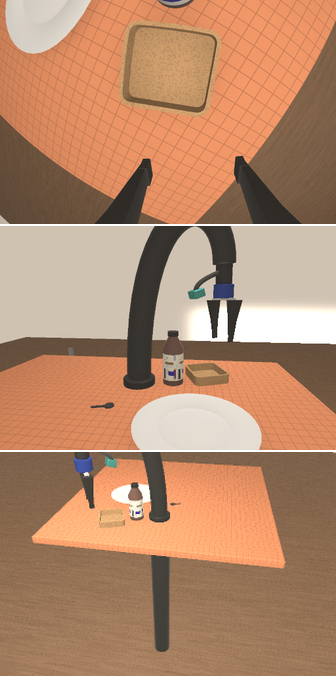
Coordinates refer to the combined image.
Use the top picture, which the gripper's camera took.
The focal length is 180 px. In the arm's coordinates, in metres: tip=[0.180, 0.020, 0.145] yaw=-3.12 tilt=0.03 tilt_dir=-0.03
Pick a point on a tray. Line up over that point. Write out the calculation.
Tray: pixel (169, 67)
Spot straight below the gripper: (194, 123)
Gap right in the image ~ -0.030 m
Gap up in the image ~ 0.077 m
Image right, in the arm's axes = (cos(yaw), sin(yaw)) = (cos(-3.12), sin(-3.12)) = (-1.000, -0.022)
Image up, in the arm's axes = (-sin(yaw), cos(yaw)) = (0.022, -1.000)
Move = gap right * image right + gap up * image up = -0.030 * (-1.000, -0.022) + 0.077 * (0.022, -1.000) = (0.032, -0.076) m
Target = tip + move = (0.180, 0.020) + (0.032, -0.076) = (0.212, -0.056) m
Distance to move = sqrt(0.032**2 + (-0.076)**2) = 0.082 m
Lined up to begin with (within 0.02 m)? 0.082 >= 0.02, so no
